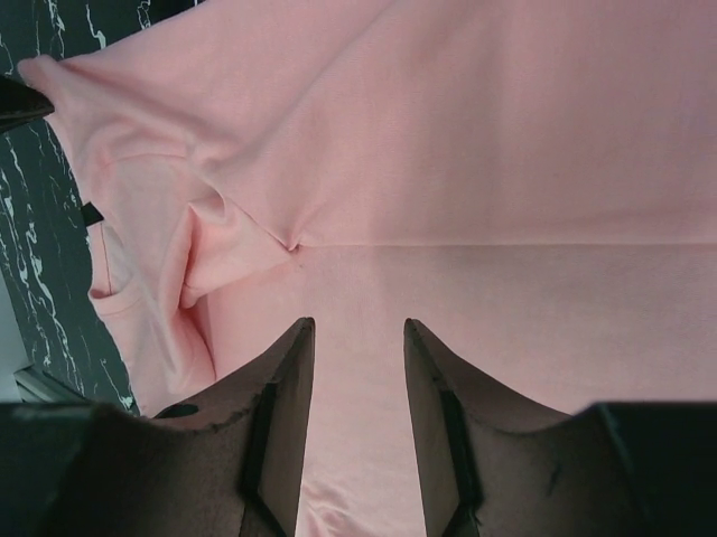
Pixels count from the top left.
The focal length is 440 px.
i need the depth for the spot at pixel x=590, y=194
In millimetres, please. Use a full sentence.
Relative to the camera, the spot at pixel x=590, y=194 sits at a depth of 144 mm.

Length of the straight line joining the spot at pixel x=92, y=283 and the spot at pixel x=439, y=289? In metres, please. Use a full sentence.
The spot at pixel x=92, y=283 and the spot at pixel x=439, y=289 are 0.31 m apart.

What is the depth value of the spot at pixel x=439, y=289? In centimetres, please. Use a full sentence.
The spot at pixel x=439, y=289 lies at roughly 19 cm from the camera.

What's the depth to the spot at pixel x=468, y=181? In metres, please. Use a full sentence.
In camera coordinates, the spot at pixel x=468, y=181 has a depth of 0.17 m.

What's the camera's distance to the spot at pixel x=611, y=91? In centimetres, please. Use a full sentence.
In camera coordinates, the spot at pixel x=611, y=91 has a depth of 13 cm.

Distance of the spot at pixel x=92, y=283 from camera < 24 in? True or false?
True.

